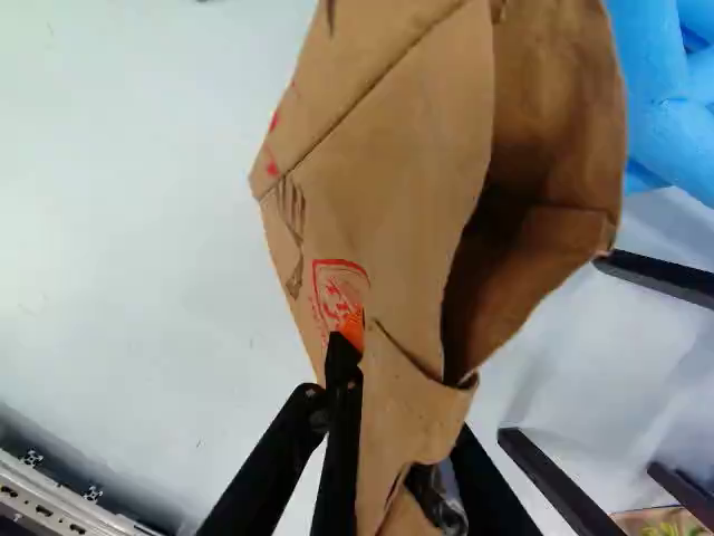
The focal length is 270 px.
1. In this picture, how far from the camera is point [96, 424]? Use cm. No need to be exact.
38 cm
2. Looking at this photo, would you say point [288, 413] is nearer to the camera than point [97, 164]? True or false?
True
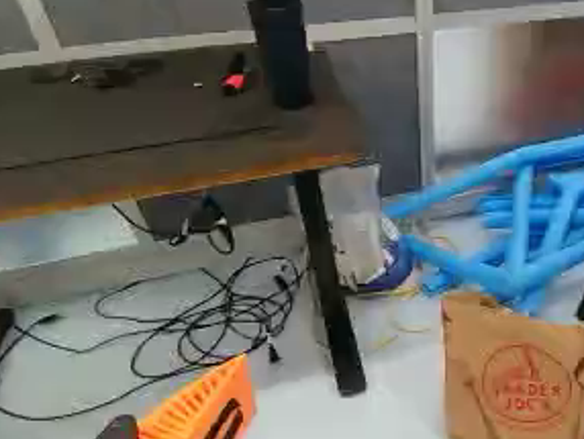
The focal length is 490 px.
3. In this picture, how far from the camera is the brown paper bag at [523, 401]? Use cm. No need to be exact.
87 cm
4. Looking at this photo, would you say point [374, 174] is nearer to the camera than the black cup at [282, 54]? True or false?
False
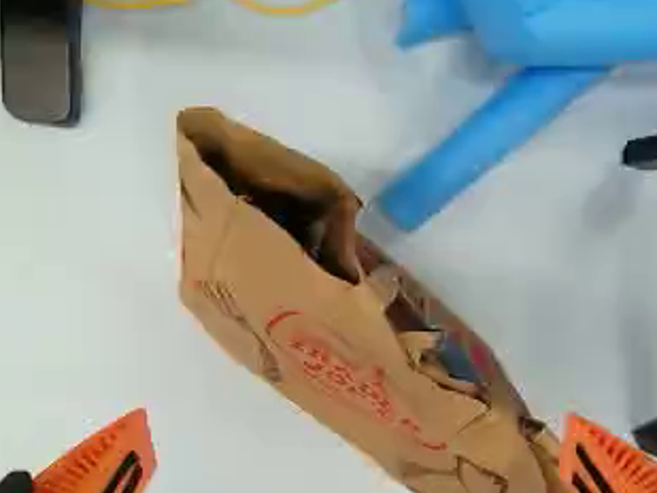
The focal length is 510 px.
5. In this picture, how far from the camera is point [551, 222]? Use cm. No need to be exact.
60 cm
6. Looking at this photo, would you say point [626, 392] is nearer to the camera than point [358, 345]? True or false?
False
